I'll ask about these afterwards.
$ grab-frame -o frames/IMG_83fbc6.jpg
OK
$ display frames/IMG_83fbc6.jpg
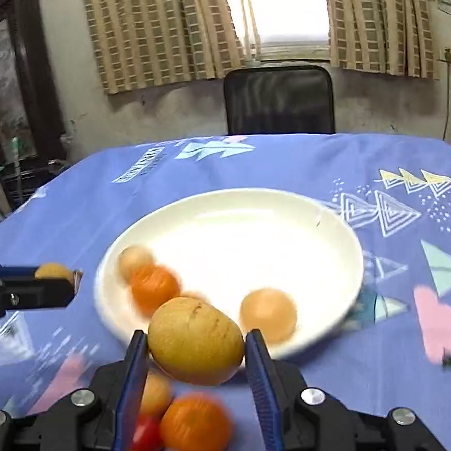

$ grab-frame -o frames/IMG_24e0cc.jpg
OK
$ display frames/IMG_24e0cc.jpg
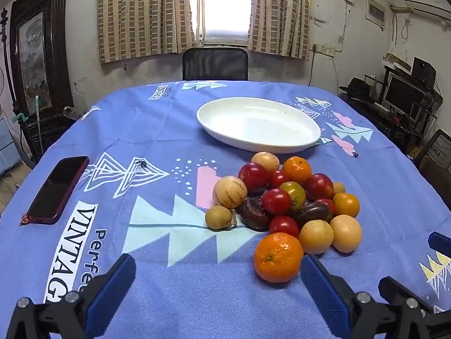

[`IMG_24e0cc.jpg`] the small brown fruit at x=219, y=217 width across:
3.0 centimeters
